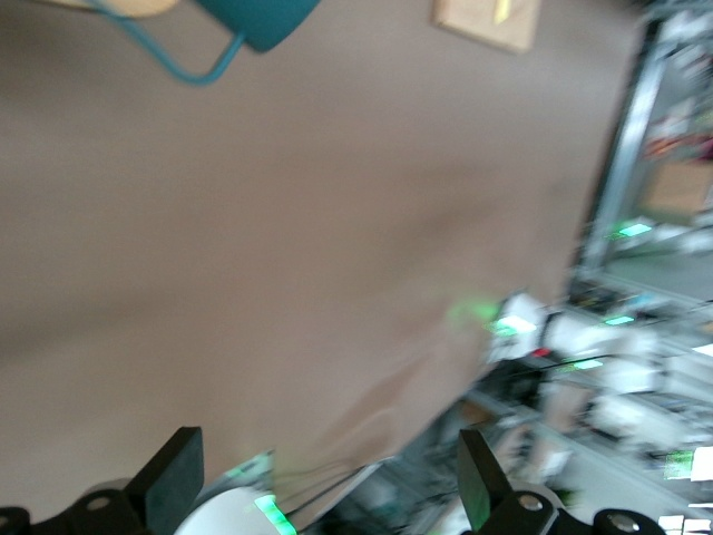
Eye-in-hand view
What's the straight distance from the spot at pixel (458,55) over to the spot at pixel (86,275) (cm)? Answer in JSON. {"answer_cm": 64.3}
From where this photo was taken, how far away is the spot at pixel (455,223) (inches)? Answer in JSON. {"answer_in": 35.8}
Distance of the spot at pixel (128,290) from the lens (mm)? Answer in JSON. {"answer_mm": 415}
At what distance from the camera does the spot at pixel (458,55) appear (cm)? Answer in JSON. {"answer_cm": 71.8}
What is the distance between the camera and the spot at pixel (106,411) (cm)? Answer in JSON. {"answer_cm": 43.7}
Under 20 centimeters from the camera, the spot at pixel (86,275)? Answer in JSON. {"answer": false}
